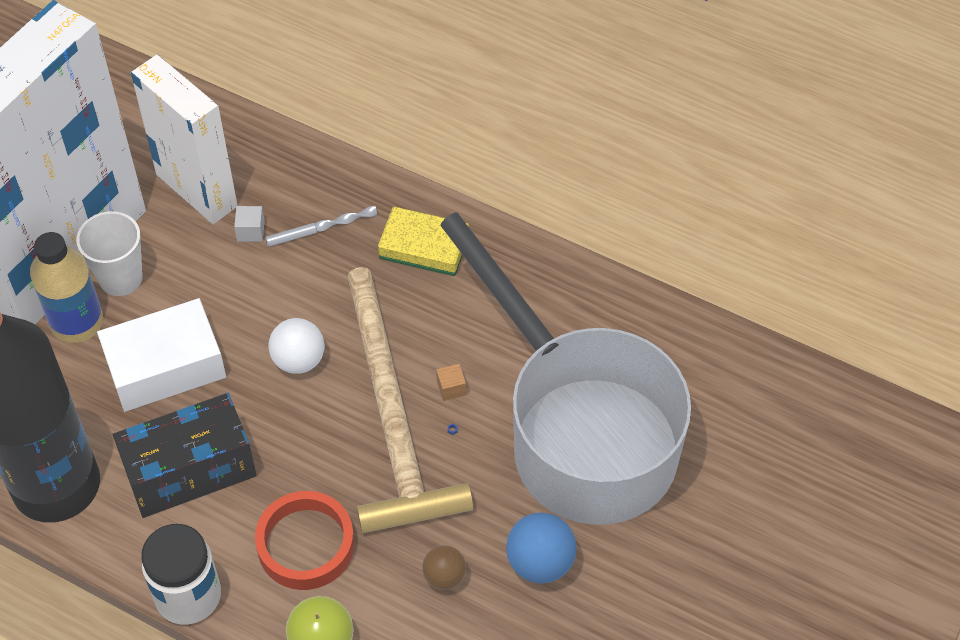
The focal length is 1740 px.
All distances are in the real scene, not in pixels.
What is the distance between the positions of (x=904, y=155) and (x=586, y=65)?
0.54 m

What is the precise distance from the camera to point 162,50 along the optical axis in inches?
114.69

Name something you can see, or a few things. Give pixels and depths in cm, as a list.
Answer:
- sponge (418, 242): 184.7 cm
- ball (541, 547): 161.2 cm

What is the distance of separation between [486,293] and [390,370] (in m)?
0.15

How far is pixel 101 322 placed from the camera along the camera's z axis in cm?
181.8

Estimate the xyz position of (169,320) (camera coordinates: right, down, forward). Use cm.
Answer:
(-31.6, 0.1, 176.5)

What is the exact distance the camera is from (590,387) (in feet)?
5.82

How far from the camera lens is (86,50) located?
1.66m

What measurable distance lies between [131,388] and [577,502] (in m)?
0.46

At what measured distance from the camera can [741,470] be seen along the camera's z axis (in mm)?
1728

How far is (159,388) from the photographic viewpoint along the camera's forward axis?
1753 millimetres

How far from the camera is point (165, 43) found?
115.03 inches

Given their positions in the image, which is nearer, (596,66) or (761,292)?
(761,292)

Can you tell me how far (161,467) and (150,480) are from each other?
0.052 feet

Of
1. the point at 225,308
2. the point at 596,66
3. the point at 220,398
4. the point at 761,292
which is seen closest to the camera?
the point at 220,398

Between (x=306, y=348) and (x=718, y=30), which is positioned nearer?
(x=306, y=348)

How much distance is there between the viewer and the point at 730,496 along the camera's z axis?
1712mm

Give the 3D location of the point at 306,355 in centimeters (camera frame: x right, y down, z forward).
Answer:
(-17.5, 3.6, 174.9)
